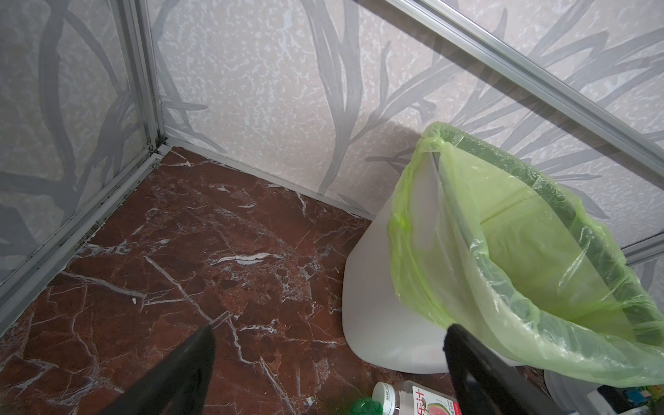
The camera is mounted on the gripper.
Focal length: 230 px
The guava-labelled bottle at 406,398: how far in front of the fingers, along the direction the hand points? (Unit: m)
Approximately 0.126 m.

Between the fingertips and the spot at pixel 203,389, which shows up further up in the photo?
The fingertips.

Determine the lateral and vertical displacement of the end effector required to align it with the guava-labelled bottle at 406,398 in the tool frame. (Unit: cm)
Right 11.5 cm, then down 30.4 cm.

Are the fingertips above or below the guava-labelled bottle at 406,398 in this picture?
Above.

